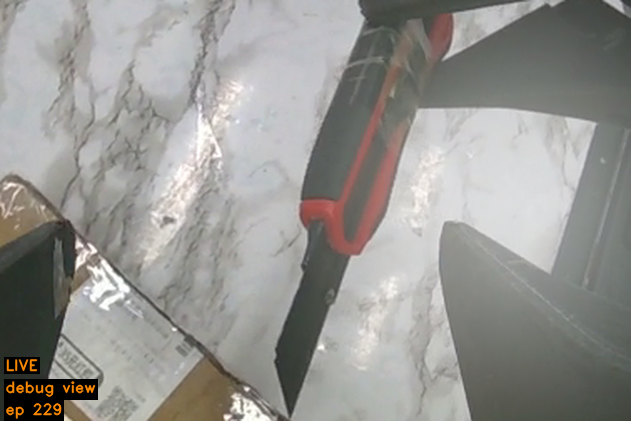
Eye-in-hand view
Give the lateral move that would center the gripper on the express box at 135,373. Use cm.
7.2 to the left
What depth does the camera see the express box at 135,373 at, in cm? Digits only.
35.0
